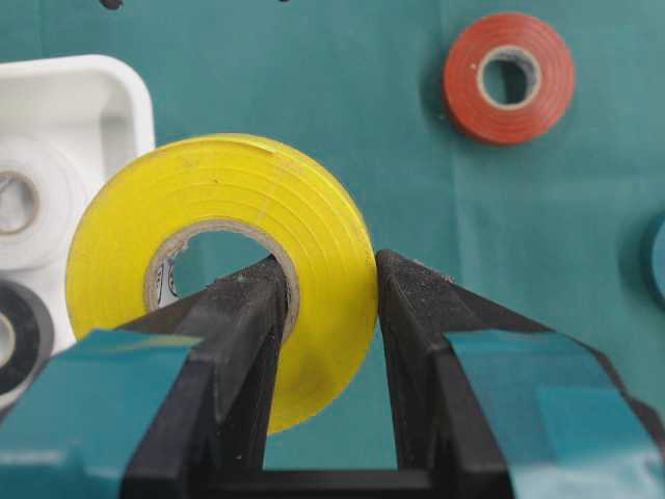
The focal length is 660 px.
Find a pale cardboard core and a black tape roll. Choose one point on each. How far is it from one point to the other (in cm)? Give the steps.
Pale cardboard core: pixel (513, 54), depth ≈ 38.3 cm
Black tape roll: pixel (26, 316), depth ≈ 38.0 cm
Difference in the image plane ≈ 32.0 cm
Depth difference = 38.3 - 38.0 = 0.3 cm
Total distance = sqrt(difference in the image plane^2 + depth difference^2) = sqrt(32.0^2 + 0.3^2) = 32.0 cm
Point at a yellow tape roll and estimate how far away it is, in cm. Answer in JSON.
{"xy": [218, 182], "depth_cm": 14.3}
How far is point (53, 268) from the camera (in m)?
0.401
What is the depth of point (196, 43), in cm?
40.4
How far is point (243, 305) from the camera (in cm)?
11.6
